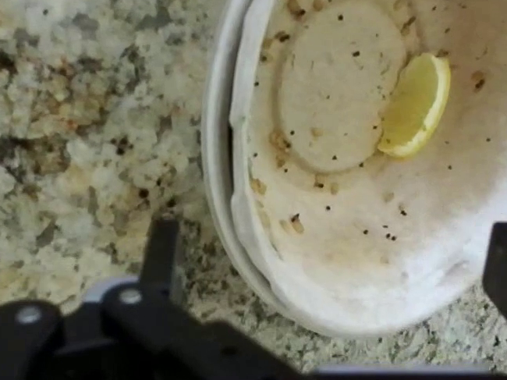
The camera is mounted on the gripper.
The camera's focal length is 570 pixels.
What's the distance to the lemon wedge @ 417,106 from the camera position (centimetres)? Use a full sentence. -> From where the picture was taken, the lemon wedge @ 417,106 is about 29.6 centimetres away.
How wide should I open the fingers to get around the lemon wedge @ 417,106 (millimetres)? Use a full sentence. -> The lemon wedge @ 417,106 measures 27 millimetres across.
